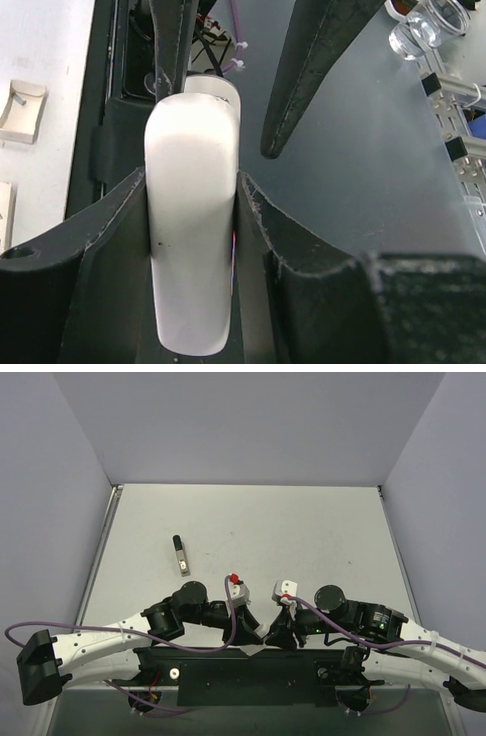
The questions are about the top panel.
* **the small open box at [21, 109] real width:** 1.2 in
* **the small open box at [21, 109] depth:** 13.7 in
